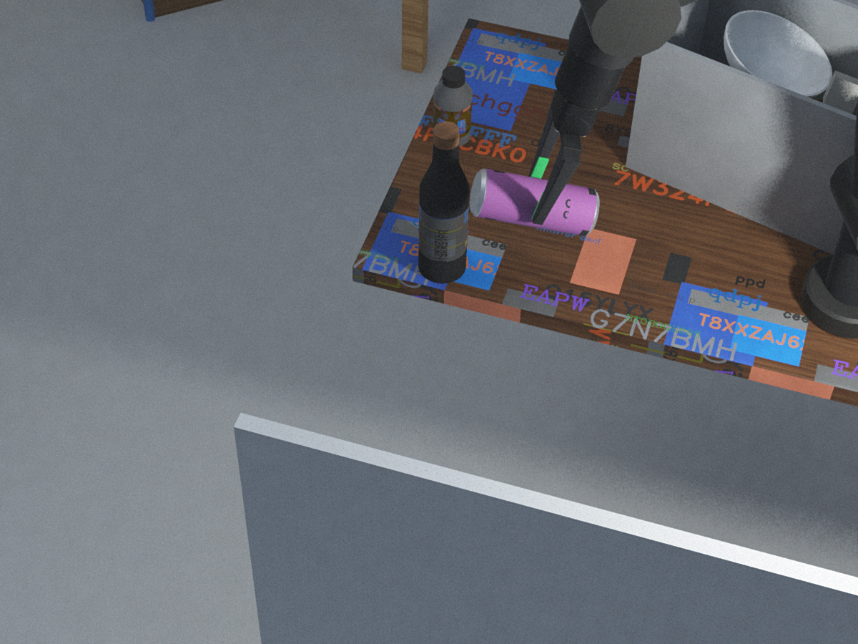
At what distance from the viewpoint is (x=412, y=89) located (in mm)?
3541

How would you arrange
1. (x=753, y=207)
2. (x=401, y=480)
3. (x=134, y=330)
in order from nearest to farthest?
(x=401, y=480) → (x=753, y=207) → (x=134, y=330)

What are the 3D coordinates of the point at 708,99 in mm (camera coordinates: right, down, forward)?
(344, -274, 2007)

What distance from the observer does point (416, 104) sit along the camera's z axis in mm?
3510

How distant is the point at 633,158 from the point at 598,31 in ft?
1.99

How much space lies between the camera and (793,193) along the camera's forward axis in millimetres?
2036

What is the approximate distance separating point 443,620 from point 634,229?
0.56 meters

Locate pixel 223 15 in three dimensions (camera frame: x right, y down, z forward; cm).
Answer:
(-46.5, -69.3, 369.2)

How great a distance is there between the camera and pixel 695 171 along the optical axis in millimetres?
2101

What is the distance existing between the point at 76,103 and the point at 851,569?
1867 millimetres

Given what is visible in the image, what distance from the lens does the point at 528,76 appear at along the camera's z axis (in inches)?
89.64

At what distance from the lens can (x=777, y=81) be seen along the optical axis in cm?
206.9

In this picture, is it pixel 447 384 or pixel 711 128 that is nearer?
pixel 711 128

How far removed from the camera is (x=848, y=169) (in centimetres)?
187.5

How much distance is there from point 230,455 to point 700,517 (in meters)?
0.83

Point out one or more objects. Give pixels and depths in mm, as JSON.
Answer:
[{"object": "can", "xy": [525, 199], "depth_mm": 1752}]

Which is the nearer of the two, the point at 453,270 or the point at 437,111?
the point at 453,270

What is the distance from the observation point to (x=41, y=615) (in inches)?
106.13
